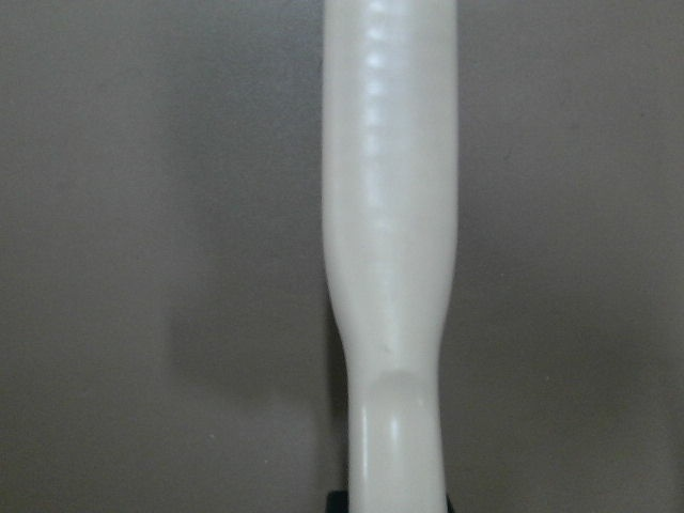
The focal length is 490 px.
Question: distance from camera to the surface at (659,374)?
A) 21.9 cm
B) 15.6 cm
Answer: A

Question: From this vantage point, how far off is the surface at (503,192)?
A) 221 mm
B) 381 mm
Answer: A

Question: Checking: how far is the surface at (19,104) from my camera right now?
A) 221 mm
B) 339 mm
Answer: A

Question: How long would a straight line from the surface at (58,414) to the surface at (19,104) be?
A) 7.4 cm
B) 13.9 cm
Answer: B

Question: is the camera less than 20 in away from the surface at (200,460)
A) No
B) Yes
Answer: B

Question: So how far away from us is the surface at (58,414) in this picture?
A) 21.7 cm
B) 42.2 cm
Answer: A

